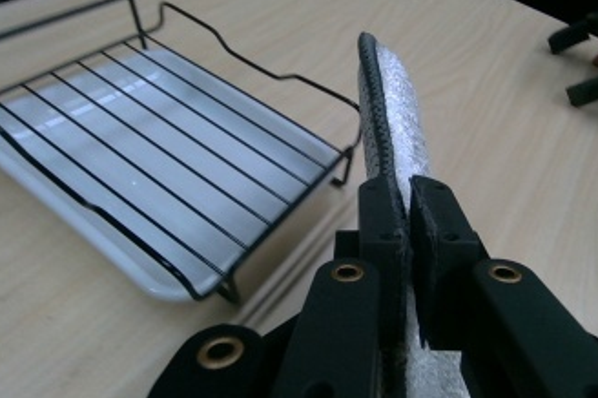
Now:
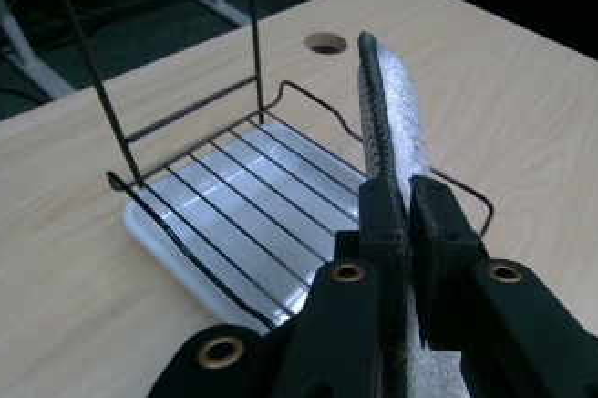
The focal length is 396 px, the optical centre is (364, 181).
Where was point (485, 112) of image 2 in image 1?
[391, 44]
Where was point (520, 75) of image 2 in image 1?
[432, 12]
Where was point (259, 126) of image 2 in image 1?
[141, 52]
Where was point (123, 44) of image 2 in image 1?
hidden
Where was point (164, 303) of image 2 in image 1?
[23, 221]
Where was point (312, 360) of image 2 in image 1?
on the gripper
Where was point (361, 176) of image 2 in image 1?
[248, 97]
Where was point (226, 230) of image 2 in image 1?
[98, 151]
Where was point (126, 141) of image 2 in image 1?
out of view
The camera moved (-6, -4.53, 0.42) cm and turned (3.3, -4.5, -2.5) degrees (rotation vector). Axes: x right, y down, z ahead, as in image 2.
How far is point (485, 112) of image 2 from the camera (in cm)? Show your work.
In image 1: (391, 44)
Lens distortion: small
Corrected for the turn = (391, 44) rotated by (-3.3, 4.5, 2.5) degrees = (427, 70)
Disparity in x = 427 − 485 = -58 px
Pixels from centre = 427 − 364 = 63 px
Depth = (focal length × move right − pixels from centre × move ahead) ÷ disparity = (396 × (-6) − 63 × 0.42) ÷ (-58) = (-2376 − 26.46) ÷ (-58) = -2402.46 ÷ (-58) = 41.4 cm
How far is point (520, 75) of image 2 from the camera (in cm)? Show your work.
In image 1: (432, 12)
Lens distortion: small
Corrected for the turn = (432, 12) rotated by (-3.3, 4.5, 2.5) degrees = (469, 39)
Disparity in x = 469 − 520 = -51 px
Pixels from centre = 469 − 364 = 105 px
Depth = (focal length × move right − pixels from centre × move ahead) ÷ disparity = (396 × (-6) − 105 × 0.42) ÷ (-51) = (-2376 − 44.1) ÷ (-51) = -2420.1 ÷ (-51) = 47.5 cm
